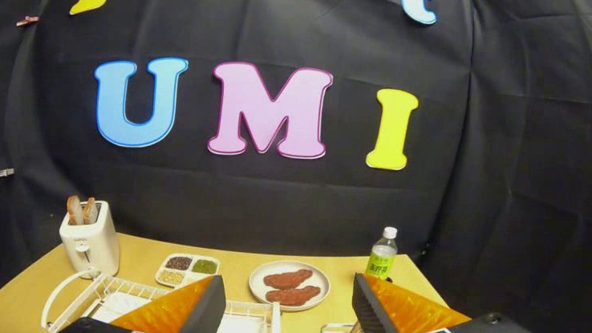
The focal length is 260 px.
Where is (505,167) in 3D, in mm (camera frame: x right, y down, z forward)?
(725, -2, 694)

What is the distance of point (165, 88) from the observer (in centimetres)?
66.6

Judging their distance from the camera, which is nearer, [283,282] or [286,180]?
[283,282]

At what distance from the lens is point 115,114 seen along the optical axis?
652mm

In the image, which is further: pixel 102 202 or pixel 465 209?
pixel 465 209

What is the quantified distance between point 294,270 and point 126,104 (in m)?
0.733

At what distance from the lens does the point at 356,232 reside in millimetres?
866

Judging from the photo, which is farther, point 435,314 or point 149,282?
point 149,282

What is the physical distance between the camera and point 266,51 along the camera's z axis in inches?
27.33

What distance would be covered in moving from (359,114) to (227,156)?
425 millimetres

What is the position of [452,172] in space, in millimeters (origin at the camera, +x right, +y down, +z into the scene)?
(613, 22, 904)

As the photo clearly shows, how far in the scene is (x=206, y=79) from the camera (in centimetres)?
68.3

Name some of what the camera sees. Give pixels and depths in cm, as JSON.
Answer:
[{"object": "bottle", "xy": [383, 255], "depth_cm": 53.4}]

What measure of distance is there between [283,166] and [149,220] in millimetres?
484

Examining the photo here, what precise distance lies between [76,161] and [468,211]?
4.631 feet

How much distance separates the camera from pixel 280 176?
78.1 centimetres

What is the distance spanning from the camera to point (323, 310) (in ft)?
1.642

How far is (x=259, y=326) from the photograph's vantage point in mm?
427
